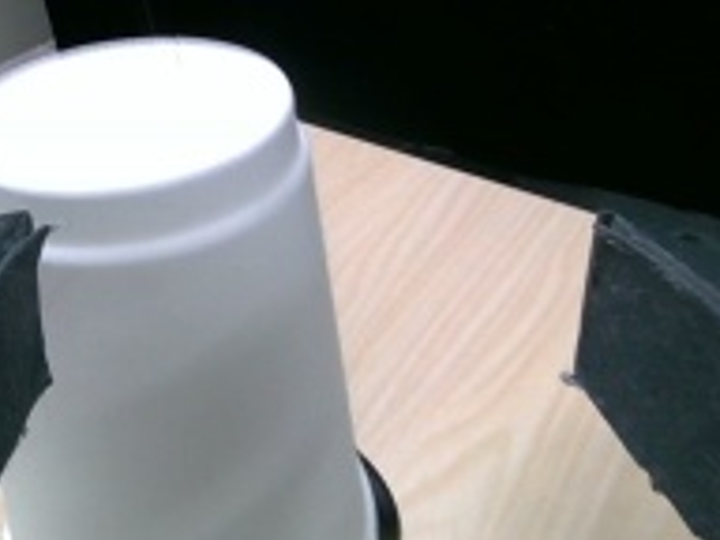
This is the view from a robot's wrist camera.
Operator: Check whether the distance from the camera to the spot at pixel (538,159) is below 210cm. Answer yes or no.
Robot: yes
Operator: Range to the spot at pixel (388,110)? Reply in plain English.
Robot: It's about 138cm away.
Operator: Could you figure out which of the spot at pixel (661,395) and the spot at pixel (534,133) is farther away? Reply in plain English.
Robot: My answer is the spot at pixel (534,133).
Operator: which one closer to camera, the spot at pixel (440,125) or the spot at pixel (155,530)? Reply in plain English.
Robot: The spot at pixel (155,530) is the nearer one.
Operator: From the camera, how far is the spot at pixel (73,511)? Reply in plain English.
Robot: Somewhere near 15cm.
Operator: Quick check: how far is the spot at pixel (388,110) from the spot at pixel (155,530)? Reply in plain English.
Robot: Best guess: 127cm.
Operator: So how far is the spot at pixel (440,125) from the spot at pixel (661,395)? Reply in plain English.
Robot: Estimated: 130cm.
